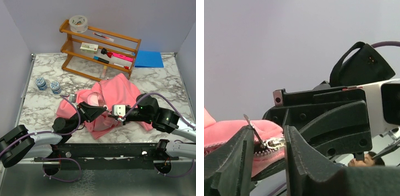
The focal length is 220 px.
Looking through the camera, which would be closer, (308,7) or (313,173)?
(313,173)

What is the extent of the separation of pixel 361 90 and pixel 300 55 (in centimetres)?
54.4

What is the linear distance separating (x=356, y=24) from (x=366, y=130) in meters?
0.615

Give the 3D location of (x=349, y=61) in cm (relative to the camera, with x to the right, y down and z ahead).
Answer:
(6.1, -4.7, 28.9)

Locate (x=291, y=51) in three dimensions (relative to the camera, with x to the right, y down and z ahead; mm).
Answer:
(-37, -156, 732)

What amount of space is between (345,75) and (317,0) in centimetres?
51.1

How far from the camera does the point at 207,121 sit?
0.187m

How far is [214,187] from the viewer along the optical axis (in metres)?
0.058

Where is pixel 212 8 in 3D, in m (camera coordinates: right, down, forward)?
(-0.283, -0.286, 0.661)

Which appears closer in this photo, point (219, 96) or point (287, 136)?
point (287, 136)

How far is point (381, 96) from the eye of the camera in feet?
0.747

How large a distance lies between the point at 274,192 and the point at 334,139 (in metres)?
0.684

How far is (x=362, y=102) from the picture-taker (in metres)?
0.206

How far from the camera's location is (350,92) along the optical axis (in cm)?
21.8

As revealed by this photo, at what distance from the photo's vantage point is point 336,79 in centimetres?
29.2

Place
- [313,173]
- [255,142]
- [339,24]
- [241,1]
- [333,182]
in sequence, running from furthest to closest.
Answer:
[339,24], [241,1], [255,142], [313,173], [333,182]

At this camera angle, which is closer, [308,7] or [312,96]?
[312,96]

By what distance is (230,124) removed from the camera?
0.590 feet

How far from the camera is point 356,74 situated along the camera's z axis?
0.919 feet

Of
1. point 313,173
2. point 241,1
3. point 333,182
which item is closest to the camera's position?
point 333,182

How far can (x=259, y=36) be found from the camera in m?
0.702

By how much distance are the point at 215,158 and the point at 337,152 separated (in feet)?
0.472

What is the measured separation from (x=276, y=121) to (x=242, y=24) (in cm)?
55.5
